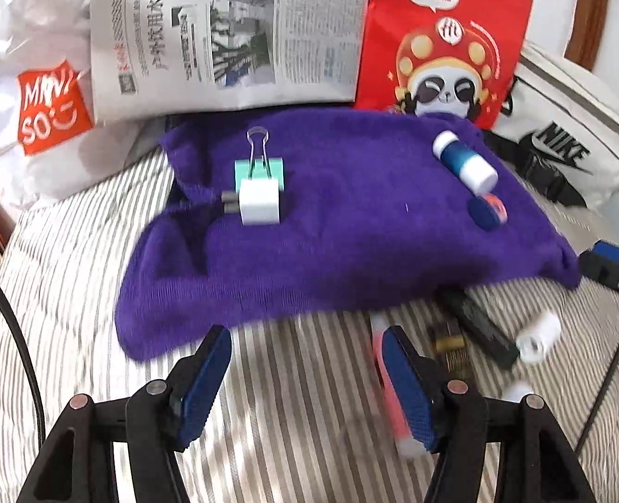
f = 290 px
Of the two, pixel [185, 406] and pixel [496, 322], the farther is pixel [496, 322].
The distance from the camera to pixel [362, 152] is 28 cm.
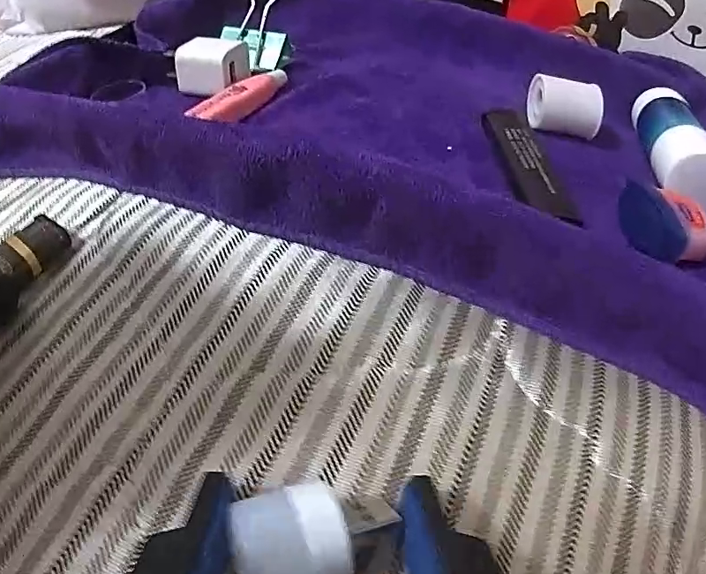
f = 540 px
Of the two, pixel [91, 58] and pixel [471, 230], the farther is pixel [91, 58].
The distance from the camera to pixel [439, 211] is 15 cm.
